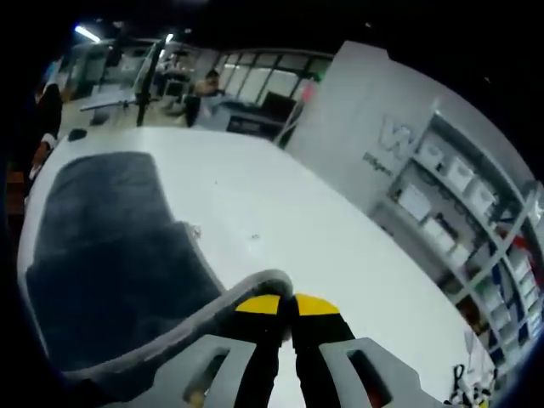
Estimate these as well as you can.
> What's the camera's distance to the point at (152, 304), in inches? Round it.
6 inches.
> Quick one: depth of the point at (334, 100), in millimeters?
2237 millimeters.
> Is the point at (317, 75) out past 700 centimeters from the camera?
No.
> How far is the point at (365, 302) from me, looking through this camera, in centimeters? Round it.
34 centimeters.
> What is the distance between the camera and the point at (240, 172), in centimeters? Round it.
57 centimeters.
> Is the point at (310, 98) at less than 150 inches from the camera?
Yes.
